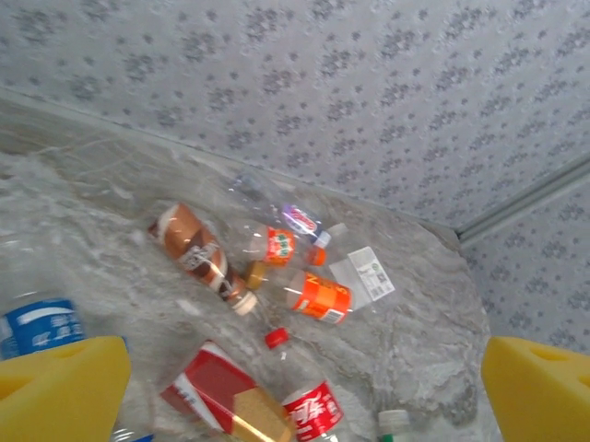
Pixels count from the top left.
Which one is deeper in the image, point (163,397) or point (336,220)?
point (336,220)

Give me the range from the camera to point (432,401).
59.1 cm

Give me the range from the camera to point (333,371).
51.9 cm

Please tell me whether point (30,63) or point (554,237) is farther from the camera.
point (554,237)

please estimate depth for point (230,401)
36.2 cm

